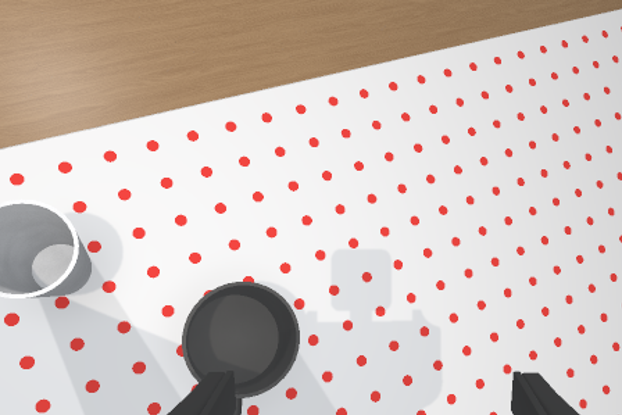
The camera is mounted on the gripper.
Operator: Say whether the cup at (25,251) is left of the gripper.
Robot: Yes
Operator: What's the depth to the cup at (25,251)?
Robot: 0.422 metres
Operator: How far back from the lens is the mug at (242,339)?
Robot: 0.487 metres
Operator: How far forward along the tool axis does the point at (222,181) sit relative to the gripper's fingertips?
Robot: 0.395 metres
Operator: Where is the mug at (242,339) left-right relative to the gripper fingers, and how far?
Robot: 0.128 metres to the left
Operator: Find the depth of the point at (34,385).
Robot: 0.429 metres
